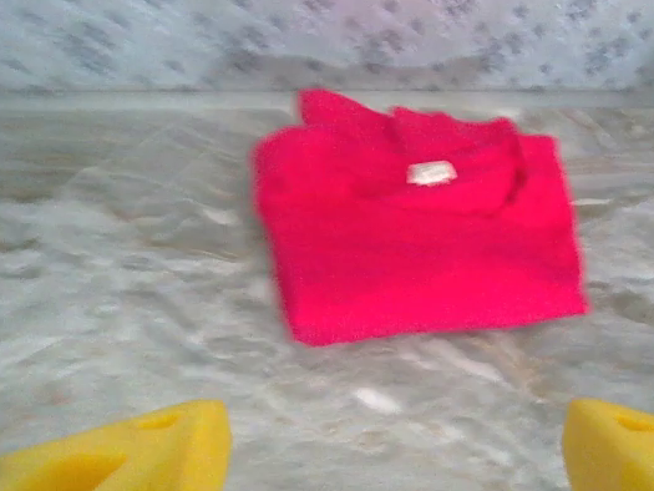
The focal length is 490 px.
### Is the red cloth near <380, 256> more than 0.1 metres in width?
yes

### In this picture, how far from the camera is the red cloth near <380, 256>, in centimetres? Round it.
around 34 centimetres

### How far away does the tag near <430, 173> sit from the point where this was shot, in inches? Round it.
around 14 inches

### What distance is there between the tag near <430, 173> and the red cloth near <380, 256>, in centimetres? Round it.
around 8 centimetres

